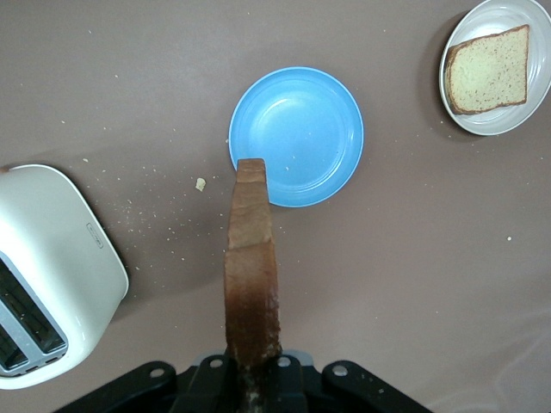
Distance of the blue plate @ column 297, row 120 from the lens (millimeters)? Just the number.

485

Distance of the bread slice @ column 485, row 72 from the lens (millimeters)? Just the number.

497

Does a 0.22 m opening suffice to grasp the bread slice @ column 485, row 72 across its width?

Yes

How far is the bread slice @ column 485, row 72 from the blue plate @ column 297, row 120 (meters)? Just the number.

0.293

